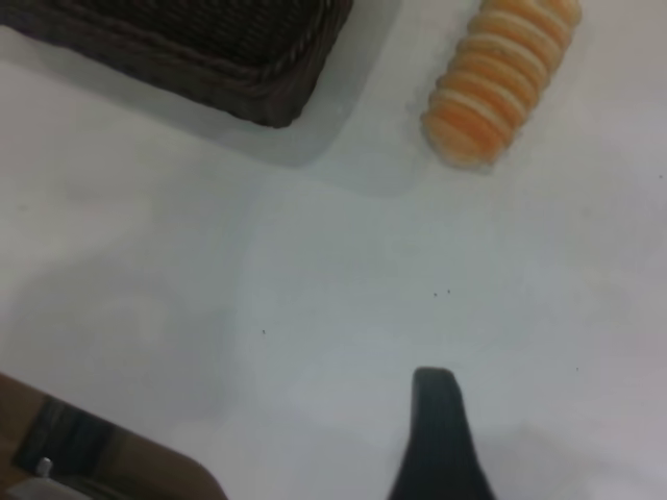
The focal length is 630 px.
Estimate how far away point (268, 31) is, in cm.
45.8
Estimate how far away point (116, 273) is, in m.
0.42
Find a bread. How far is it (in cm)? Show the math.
Location: (499, 79)
Opposite edges: (455, 50), (541, 97)
Apparent size = sqrt((541 - 455)^2 + (97 - 50)^2) = 98 px
Actual size ≈ 6.3 cm
Depth = focal length * actual size / apparent size = 630 * 6.3 / 98 = 40.5 cm
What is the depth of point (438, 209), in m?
0.42
